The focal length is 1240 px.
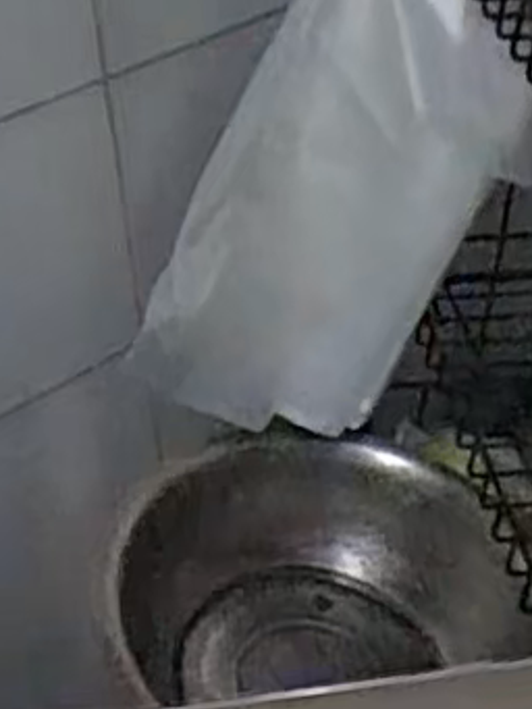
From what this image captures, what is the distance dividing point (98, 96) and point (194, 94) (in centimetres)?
10.9

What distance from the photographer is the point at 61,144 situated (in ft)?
3.650

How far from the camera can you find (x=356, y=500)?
882 millimetres

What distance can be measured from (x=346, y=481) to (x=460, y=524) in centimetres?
8.6

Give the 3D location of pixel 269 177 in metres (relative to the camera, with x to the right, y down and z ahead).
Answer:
(0.002, -0.106, 0.736)

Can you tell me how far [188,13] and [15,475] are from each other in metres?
0.466

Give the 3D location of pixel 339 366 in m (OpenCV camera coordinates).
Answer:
(0.049, 0.008, 0.823)

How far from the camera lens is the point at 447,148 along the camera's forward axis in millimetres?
723

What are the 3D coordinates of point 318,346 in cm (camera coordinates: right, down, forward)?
(3.5, -0.6, 81.7)

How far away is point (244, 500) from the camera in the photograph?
89.1cm

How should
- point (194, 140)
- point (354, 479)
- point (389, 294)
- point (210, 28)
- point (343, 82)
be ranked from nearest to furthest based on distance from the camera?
point (343, 82), point (389, 294), point (354, 479), point (210, 28), point (194, 140)

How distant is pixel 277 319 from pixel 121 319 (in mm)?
325

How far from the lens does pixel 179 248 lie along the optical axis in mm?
779

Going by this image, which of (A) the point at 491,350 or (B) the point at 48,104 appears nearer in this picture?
(A) the point at 491,350

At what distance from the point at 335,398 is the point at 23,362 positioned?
0.426 metres

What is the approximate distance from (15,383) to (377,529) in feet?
1.417

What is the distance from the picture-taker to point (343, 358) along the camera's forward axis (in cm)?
81.9

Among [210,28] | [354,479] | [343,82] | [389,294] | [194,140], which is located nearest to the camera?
[343,82]

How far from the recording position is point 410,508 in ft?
2.879

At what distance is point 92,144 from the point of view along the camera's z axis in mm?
1118

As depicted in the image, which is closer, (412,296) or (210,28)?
(412,296)

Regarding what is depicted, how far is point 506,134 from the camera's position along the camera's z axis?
28.12 inches

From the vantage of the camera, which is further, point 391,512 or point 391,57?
point 391,512
